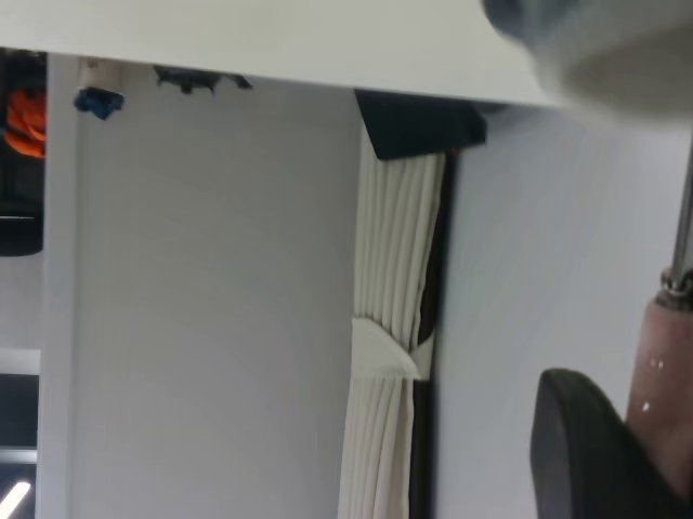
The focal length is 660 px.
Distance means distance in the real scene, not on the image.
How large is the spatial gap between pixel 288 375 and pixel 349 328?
159 millimetres

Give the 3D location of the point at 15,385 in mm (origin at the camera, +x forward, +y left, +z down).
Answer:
(4778, 2410, 845)

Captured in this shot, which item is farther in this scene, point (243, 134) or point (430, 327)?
point (243, 134)

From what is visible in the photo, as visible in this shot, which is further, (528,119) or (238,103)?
(238,103)

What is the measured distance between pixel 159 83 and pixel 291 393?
0.671m

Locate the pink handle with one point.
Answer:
(666, 378)

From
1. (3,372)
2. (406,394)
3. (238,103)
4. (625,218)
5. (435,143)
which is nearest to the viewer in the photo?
(625,218)

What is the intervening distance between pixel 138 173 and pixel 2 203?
227.2cm

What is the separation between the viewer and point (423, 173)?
3.700 feet

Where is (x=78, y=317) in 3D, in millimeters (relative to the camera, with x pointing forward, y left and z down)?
(1303, 536, 98)

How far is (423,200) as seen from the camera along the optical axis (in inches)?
44.55

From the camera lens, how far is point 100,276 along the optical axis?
1309 millimetres

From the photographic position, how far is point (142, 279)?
132.0 centimetres

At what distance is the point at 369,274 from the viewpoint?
1.210m

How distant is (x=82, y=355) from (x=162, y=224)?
298 mm

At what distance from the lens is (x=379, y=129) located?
1.105 meters

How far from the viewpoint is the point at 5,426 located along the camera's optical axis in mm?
4795

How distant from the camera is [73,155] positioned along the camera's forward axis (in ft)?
4.267
